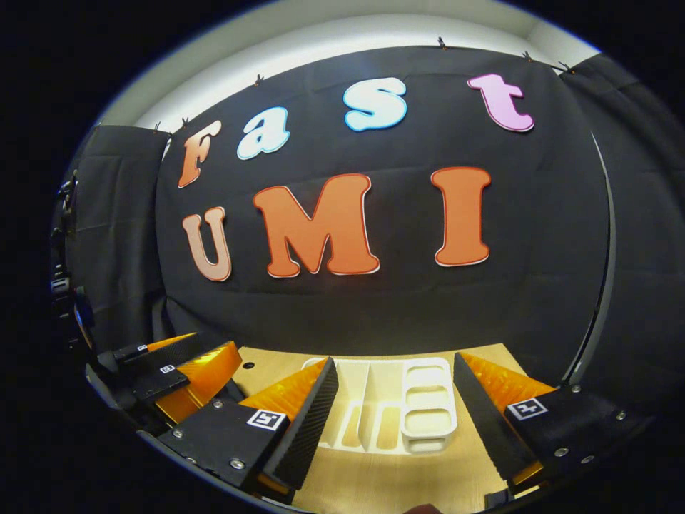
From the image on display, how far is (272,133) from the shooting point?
0.59 meters

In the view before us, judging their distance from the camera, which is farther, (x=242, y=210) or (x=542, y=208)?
(x=242, y=210)

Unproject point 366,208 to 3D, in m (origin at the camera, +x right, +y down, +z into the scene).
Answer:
(0.057, -0.139, 0.562)

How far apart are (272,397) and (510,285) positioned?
65.8cm

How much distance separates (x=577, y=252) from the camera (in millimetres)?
403

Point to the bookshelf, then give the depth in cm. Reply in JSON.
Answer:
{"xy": [389, 417], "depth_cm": 42.1}

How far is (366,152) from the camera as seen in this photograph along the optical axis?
1.705ft

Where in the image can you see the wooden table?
(482, 468)

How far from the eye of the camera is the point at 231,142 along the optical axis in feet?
2.10

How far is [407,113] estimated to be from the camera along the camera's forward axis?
459 millimetres

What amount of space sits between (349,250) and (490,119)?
56.3 centimetres

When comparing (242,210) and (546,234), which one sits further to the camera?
(242,210)

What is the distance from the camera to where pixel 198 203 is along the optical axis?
0.72 meters

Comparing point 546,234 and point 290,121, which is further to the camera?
point 290,121

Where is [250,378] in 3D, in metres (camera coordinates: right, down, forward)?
(-0.356, 0.482, 0.669)

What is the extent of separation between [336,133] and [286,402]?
0.63 m

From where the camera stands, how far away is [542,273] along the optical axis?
18.46 inches

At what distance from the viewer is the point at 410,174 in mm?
504

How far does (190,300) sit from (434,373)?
1.04m
